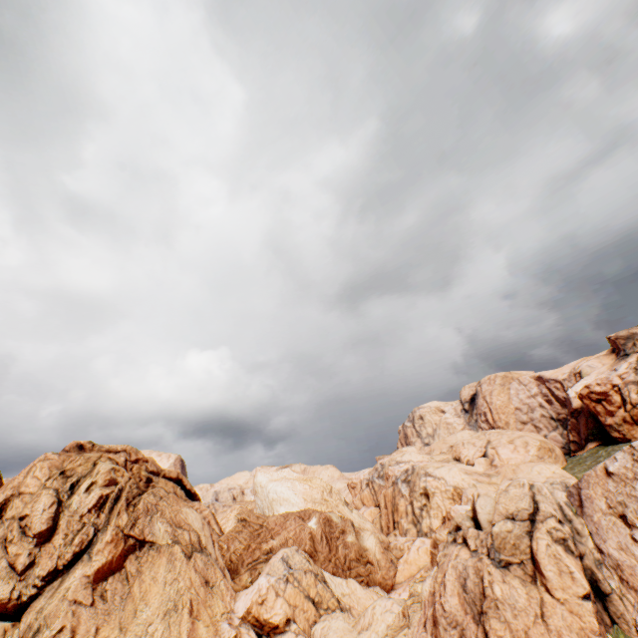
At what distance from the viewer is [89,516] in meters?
31.0

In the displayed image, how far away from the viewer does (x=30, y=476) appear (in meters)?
32.6

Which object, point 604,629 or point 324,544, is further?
point 324,544

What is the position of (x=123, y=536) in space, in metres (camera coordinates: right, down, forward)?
(-19.47, 21.65, 31.70)

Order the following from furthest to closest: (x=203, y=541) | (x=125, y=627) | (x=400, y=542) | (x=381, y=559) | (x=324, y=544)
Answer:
1. (x=400, y=542)
2. (x=381, y=559)
3. (x=324, y=544)
4. (x=203, y=541)
5. (x=125, y=627)

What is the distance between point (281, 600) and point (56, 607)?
19.8 meters

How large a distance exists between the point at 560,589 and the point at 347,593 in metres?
31.8

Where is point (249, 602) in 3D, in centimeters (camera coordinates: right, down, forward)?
(-703, 2878, 3238)

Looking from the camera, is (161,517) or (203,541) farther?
(203,541)

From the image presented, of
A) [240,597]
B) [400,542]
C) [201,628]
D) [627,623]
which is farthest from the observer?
[400,542]

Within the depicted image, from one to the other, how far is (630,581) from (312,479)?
48.7m

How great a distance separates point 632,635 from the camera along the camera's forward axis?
14758 mm

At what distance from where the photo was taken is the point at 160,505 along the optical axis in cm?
3734

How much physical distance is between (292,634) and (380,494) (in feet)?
157

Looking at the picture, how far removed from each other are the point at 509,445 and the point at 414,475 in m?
23.1

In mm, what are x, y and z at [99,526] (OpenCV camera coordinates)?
(-21544, 20372, 31266)

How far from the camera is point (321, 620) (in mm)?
32906

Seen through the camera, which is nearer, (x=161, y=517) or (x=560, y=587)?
(x=560, y=587)

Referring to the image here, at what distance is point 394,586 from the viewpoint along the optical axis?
149ft

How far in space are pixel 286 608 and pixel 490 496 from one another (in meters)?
24.7

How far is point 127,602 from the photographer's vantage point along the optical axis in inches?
1148

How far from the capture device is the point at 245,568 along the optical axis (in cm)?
3966

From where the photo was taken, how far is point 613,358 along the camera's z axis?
258 ft
